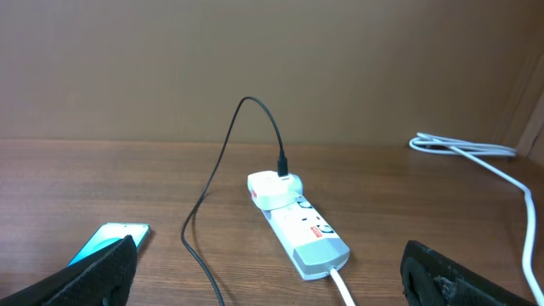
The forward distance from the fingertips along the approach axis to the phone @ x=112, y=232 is 20.9 centimeters.
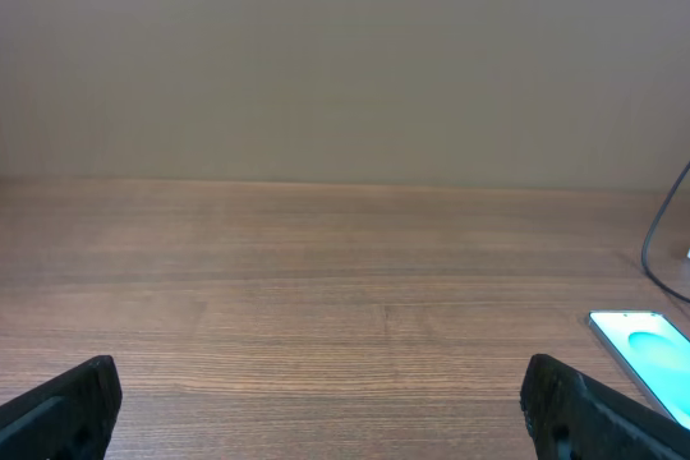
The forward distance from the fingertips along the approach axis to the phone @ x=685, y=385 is 15.6 centimeters.
